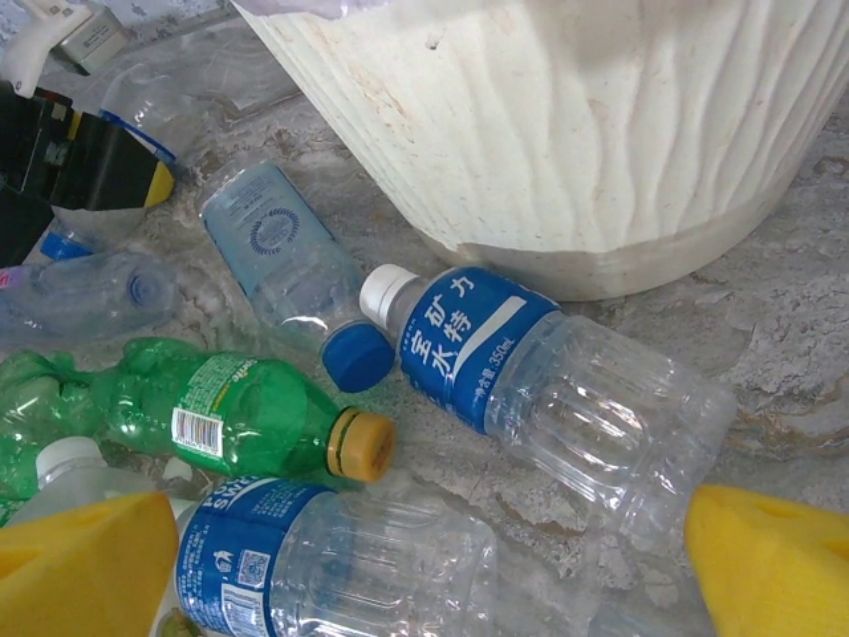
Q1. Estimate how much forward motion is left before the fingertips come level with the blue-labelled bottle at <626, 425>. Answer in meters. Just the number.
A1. 0.069

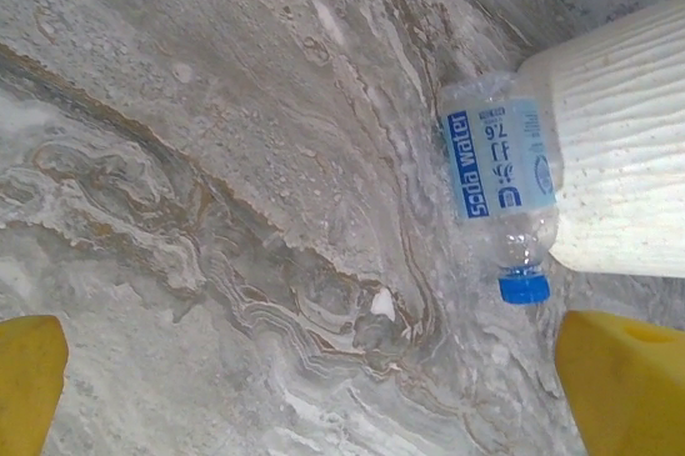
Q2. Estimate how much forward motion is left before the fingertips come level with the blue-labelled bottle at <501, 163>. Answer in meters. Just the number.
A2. 0.226

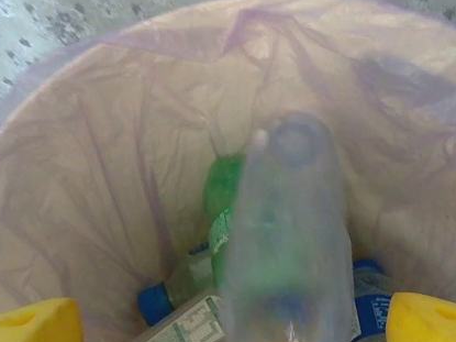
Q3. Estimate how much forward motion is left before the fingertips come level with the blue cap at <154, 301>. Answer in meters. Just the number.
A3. 0.190

